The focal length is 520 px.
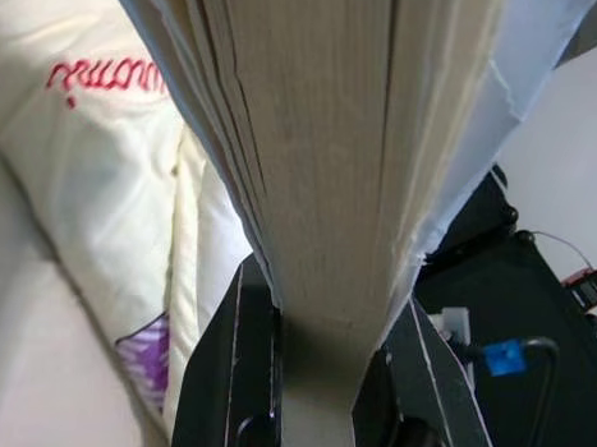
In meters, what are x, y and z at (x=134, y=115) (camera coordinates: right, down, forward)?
(-0.122, -0.081, 0.383)

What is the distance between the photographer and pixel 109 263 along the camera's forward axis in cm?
32.8

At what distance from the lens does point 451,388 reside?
0.071 m

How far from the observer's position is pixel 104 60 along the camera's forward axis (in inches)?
14.65

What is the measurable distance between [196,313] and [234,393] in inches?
12.43

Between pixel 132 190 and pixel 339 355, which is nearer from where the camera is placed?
pixel 339 355

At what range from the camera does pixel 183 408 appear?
2.77 inches

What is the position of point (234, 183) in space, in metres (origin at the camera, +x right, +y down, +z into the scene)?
(-0.008, -0.005, 0.061)

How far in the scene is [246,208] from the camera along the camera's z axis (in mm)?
63

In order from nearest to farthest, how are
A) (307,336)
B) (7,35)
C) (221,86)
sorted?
(221,86) → (307,336) → (7,35)

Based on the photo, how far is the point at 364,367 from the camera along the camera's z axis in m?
0.078

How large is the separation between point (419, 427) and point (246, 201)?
3.6 cm

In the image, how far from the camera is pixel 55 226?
0.330 meters

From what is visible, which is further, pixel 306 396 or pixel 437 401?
pixel 306 396

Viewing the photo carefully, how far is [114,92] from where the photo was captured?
0.371 meters

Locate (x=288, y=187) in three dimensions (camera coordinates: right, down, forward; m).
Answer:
(-0.001, -0.004, 0.059)

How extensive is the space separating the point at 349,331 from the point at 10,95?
33.9cm

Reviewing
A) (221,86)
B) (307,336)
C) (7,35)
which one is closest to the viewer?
(221,86)

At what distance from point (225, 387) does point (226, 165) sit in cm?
2.9

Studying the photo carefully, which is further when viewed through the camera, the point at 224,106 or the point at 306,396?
the point at 306,396

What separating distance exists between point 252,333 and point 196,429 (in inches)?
0.56

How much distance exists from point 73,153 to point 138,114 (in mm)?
68

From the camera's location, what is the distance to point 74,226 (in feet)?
1.067
